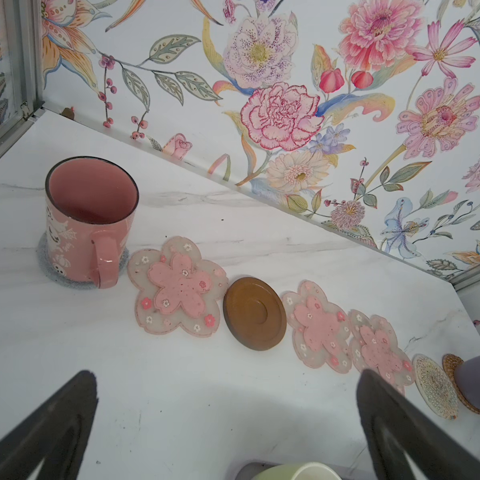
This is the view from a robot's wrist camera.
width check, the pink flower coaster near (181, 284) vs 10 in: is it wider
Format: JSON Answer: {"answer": false}
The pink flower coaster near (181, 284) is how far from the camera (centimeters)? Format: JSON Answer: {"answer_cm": 40.1}
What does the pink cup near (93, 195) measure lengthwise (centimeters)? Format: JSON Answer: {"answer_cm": 13.5}
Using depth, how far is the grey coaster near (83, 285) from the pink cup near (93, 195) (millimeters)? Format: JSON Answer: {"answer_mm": 106}
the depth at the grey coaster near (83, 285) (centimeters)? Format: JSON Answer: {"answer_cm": 33.6}
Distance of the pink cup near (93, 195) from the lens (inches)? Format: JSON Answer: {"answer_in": 12.7}
